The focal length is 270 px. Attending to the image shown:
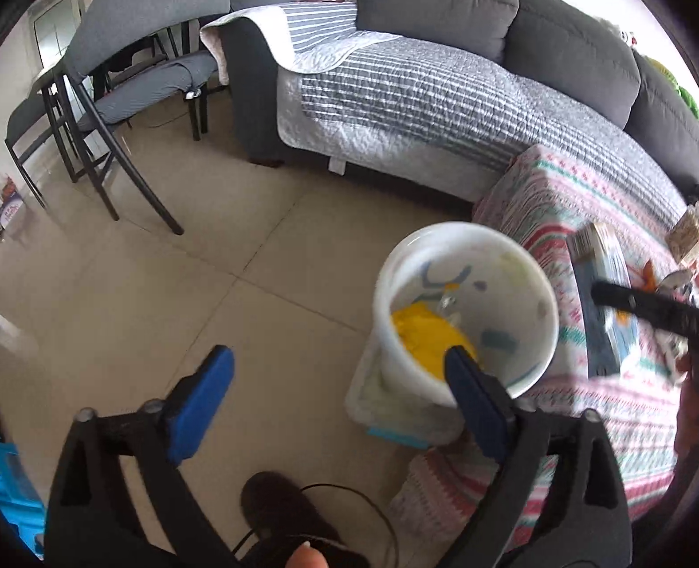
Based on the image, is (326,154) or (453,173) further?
(326,154)

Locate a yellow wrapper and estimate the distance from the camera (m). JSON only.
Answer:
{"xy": [426, 336], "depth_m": 0.287}

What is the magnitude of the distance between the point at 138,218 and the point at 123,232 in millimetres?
72

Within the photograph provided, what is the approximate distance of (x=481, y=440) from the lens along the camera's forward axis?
0.229 ft

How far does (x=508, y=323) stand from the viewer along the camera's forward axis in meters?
0.291

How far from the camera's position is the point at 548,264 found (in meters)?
0.253

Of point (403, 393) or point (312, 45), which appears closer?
point (403, 393)

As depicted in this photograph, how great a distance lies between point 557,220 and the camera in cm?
27.1

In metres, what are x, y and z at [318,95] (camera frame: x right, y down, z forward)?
(-0.065, -0.416, 0.497)

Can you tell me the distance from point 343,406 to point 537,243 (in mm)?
408

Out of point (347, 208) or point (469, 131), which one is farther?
point (347, 208)

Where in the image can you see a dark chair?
(119, 93)

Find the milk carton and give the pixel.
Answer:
[597,260]

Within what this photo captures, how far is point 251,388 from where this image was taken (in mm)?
466

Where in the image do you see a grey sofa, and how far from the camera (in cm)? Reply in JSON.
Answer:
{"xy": [438, 98], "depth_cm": 41.9}

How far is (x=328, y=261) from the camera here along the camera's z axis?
61.7 centimetres

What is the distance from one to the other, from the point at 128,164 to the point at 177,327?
0.412 metres

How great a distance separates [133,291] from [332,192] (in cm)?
62.2

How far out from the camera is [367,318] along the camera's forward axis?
0.550 meters

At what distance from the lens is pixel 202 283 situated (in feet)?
1.900

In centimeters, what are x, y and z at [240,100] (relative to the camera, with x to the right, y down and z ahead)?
(-30.6, -51.8, 60.0)
